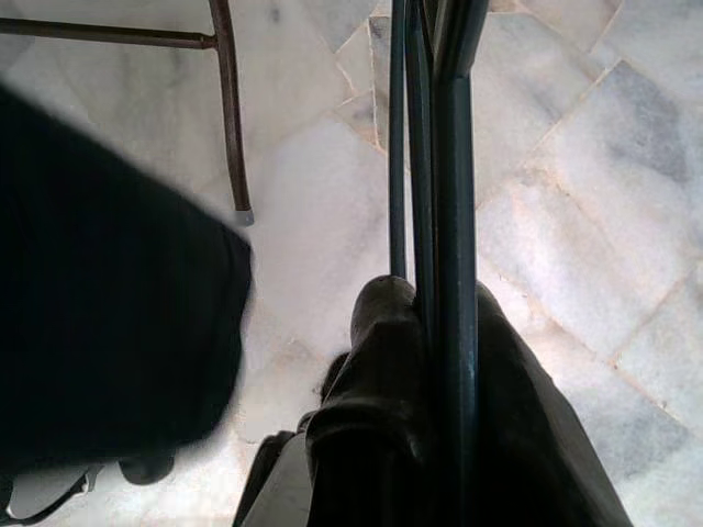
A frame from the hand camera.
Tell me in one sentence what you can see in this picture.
I see a pale stone-tiled floor with a thin brown metal leg at the top left, dark metal bars running down the middle, and large dark shapes at the left and bottom.
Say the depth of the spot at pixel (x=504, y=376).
Roughly 62mm from the viewpoint.
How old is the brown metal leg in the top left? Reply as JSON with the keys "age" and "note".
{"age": null, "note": "I can't tell its age from a photo."}
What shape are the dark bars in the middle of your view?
They are long, thin and mostly straight, like tubes.
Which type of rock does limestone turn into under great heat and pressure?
Marble
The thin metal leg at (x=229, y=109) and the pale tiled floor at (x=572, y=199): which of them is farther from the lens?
The pale tiled floor is the more distant one.
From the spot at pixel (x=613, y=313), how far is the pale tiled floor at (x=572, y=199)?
That's roughly 170mm.
